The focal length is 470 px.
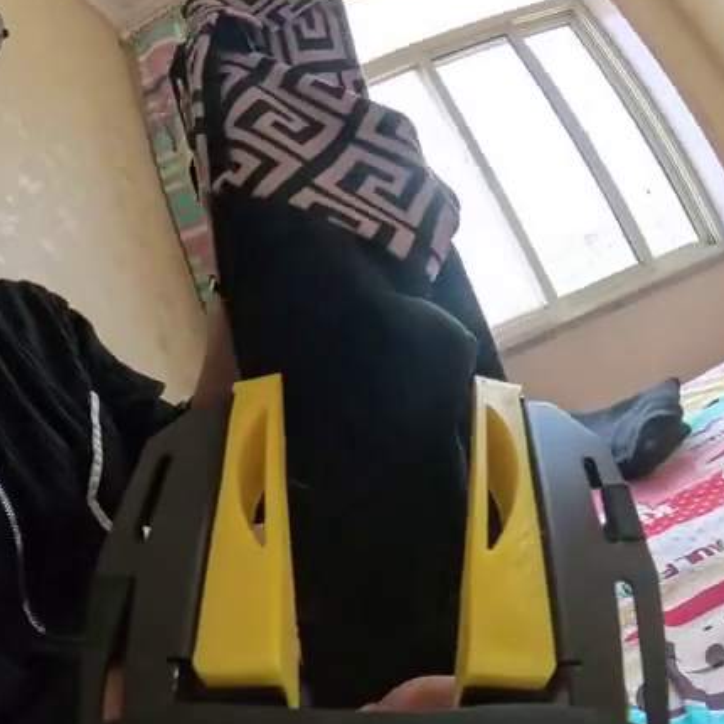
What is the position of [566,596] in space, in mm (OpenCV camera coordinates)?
(32, 37, 64)

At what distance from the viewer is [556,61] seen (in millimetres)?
1882

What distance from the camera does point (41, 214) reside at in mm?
1076

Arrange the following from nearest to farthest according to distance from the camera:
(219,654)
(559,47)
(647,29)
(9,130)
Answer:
1. (219,654)
2. (9,130)
3. (647,29)
4. (559,47)

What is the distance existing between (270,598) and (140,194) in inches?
73.12

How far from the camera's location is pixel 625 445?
735 millimetres

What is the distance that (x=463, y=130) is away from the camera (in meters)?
1.901

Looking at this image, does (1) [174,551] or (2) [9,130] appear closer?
(1) [174,551]

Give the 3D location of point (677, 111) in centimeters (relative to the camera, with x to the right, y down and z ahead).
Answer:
(134.1, -110.2, 160.6)

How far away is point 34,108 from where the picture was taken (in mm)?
1126

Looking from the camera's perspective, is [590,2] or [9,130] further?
[590,2]

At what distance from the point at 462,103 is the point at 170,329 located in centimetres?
156.9

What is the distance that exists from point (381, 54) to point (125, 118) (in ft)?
3.959

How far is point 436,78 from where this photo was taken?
6.372ft

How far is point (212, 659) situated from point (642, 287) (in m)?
1.857

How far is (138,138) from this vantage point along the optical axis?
5.556 ft

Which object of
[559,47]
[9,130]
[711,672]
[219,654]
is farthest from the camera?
[559,47]

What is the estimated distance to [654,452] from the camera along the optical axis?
2.245 ft

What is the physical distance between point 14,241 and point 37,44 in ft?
2.803

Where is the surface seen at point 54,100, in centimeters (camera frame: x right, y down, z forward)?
(-99.9, -87.1, 122.9)

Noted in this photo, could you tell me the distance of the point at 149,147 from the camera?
175.5 centimetres

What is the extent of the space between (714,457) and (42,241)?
154.6 centimetres
